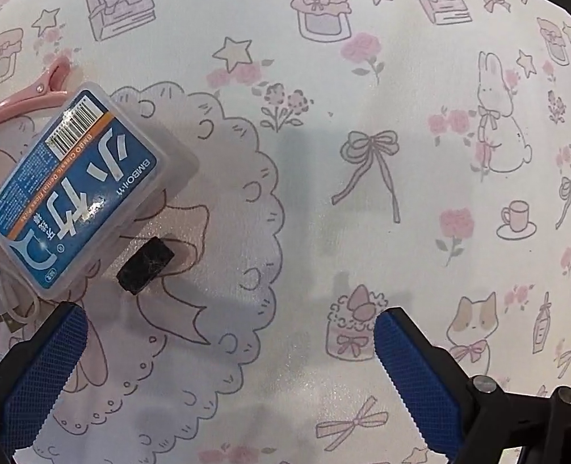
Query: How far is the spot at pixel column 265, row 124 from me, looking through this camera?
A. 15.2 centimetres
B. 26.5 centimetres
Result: A
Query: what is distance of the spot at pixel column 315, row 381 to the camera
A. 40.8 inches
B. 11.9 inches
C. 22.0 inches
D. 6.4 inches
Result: D
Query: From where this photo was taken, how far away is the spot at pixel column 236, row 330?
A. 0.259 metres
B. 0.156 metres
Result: B
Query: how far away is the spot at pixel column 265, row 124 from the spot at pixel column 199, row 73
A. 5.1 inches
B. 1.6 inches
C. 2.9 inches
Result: B
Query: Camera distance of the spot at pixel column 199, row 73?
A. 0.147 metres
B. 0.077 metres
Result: A
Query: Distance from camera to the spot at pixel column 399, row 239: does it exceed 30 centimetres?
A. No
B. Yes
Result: A
